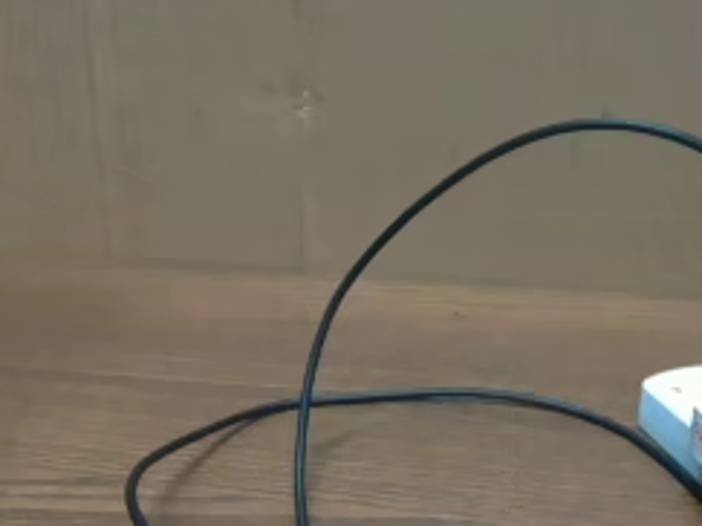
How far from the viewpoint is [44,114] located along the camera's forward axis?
66.4 centimetres

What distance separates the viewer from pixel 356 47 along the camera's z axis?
1.970 feet

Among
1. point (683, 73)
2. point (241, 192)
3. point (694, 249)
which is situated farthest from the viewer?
point (241, 192)

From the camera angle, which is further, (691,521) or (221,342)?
(221,342)

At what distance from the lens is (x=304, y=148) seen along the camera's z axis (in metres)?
0.632

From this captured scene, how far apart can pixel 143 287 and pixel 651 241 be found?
13.38 inches

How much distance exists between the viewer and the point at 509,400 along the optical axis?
0.499 meters

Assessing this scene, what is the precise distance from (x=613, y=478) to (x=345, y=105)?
299 mm

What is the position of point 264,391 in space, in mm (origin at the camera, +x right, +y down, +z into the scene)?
(-48, 71, 514)

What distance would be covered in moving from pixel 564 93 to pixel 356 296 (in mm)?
185

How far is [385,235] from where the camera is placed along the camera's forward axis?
59.0cm

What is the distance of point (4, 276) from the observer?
67.0cm

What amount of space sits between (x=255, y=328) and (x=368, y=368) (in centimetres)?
8.8

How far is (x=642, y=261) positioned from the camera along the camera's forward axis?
61.3 centimetres

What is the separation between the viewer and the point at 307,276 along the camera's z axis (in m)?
0.660

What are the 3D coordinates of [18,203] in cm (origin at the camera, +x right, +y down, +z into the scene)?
(-24.6, -4.3, 69.4)

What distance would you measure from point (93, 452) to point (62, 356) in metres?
0.112

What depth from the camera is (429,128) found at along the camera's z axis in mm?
609

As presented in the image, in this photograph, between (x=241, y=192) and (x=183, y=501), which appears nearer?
(x=183, y=501)

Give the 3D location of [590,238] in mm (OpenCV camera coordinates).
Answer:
(156, -15, 614)

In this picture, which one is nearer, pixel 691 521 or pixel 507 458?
pixel 691 521

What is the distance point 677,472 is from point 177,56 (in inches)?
15.94

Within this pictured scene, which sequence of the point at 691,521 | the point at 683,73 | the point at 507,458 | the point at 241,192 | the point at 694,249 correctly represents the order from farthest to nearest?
the point at 241,192 > the point at 694,249 > the point at 683,73 > the point at 507,458 > the point at 691,521
